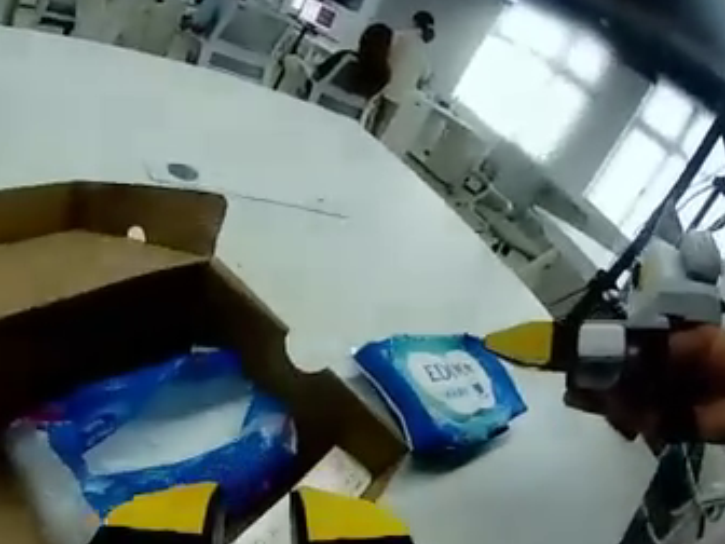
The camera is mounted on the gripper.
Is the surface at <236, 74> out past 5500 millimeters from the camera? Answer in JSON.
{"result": false}
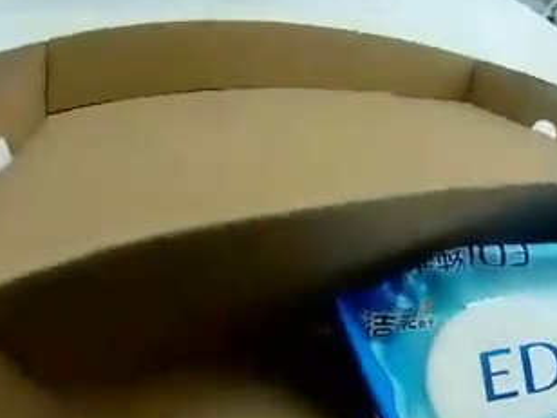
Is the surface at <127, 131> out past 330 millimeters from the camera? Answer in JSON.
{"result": false}
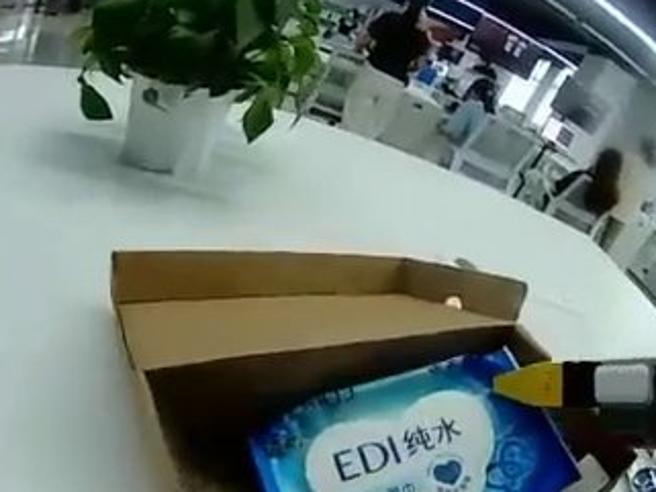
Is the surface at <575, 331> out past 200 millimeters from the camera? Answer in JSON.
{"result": true}
